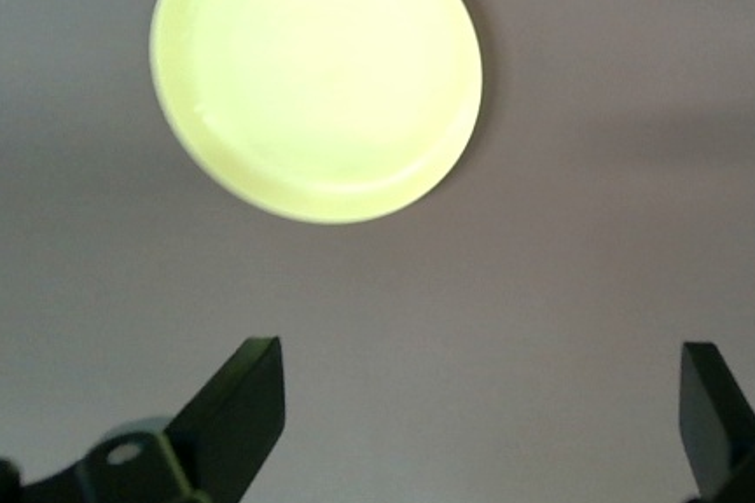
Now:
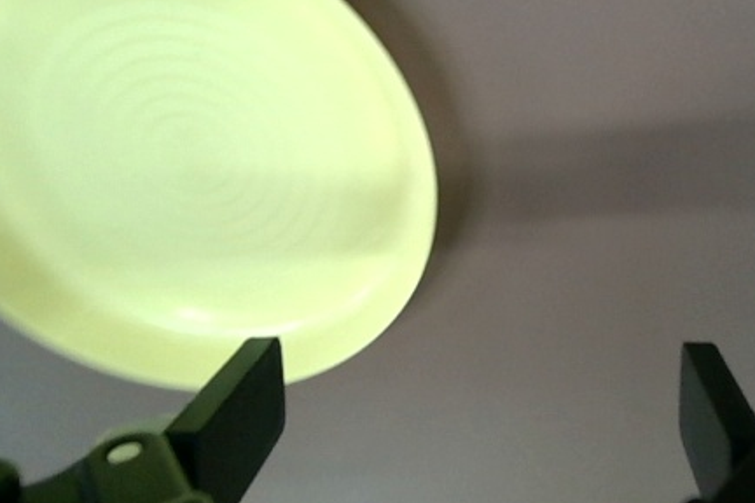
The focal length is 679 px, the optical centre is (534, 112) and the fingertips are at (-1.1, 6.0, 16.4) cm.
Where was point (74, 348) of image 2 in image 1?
[230, 182]
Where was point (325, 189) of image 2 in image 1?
[407, 94]
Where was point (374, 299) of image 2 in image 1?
[425, 168]
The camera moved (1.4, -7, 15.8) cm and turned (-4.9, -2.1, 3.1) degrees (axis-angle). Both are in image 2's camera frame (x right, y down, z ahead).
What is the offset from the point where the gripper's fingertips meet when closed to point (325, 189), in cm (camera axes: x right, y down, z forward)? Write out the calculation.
Same point in image 1: (407, 94)
Lens distortion: small
Corrected for the turn = (407, 94) rotated by (4.9, 2.1, -3.1) degrees = (430, 42)
Shift in y = 42 - 189 = -147 px
Pixels from centre = 42 - 112 = -70 px
Depth = (focal length * move down - pixels from centre * move ahead) / shift = (679 * (-7) - (-70) * 15.8) / (-147) = (-4753 - (-1106)) / (-147) = -3647 / (-147) = 24.8 cm
Right of the camera = (x - centre x) * depth / focal length = (325 - 534) * 24.8 / 679 = -7.6 cm
Down from the camera = (y - centre y) * depth / focal length = (189 - 112) * 24.8 / 679 = 2.8 cm
From the fingertips = (right, down, depth) - fingertips = (-7.6, 2.8, 24.8) - (-1.1, 6.0, 16.4) = (-6.5, -3.2, 8.4) cm
If I closed now, would that point be between the fingertips? no
